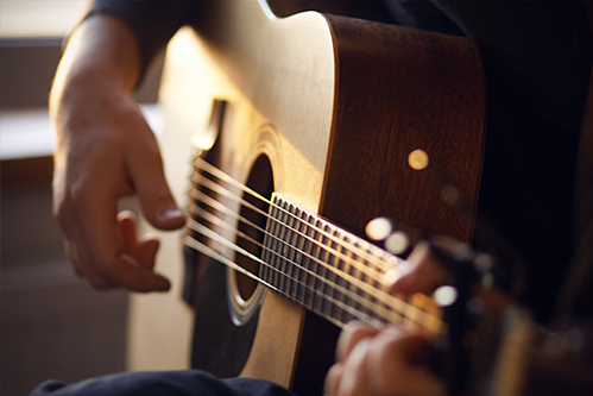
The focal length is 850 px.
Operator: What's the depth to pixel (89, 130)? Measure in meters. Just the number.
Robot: 1.82
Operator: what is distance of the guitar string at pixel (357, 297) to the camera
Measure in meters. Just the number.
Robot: 1.26
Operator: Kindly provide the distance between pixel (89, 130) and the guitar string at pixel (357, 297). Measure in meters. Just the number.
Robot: 0.83
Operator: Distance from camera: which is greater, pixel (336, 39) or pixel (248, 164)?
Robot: pixel (248, 164)
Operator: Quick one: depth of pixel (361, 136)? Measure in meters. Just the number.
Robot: 1.45
